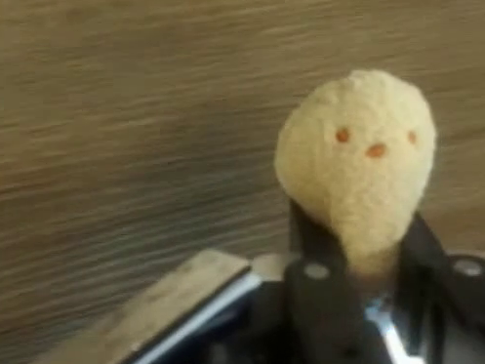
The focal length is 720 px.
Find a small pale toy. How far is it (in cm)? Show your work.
Pixel: (358, 149)
Edges: (325, 226), (390, 75)
Apparent span = sqrt((390 - 325)**2 + (226 - 75)**2) = 164 px
Physical span ~ 3.4 cm
Distance from the camera = focal length * physical span / apparent span = 720 * 3.4 / 164 = 14.9 cm
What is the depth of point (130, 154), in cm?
21.6
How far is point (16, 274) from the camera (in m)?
0.226
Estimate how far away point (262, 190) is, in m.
0.233
